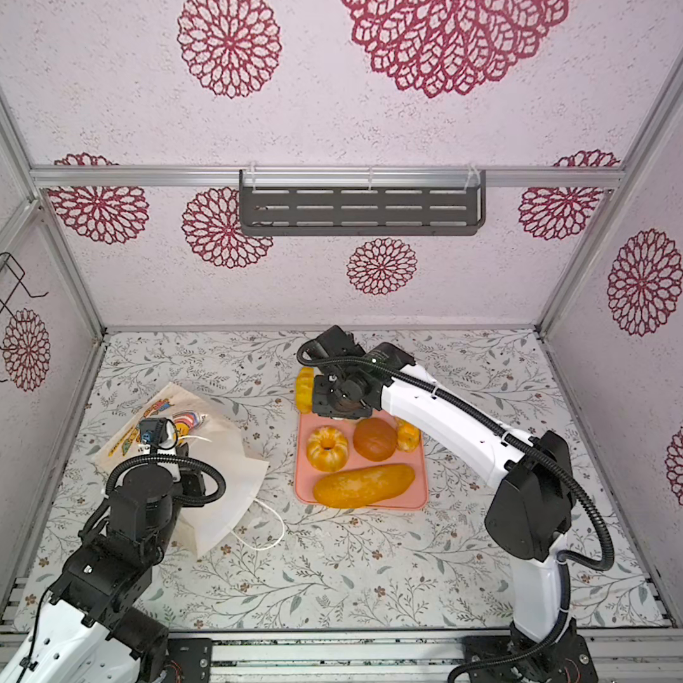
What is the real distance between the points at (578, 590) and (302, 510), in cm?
51.0
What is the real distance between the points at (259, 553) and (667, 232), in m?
0.965
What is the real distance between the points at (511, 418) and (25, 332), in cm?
106.2
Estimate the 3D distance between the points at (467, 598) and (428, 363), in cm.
54.7
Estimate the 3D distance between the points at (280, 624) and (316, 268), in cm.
76.7
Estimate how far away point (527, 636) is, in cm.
65.6
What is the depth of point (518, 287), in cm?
119.4
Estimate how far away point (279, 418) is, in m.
1.066
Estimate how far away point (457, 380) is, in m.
1.139
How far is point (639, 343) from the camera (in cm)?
95.2
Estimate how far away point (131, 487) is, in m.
0.539
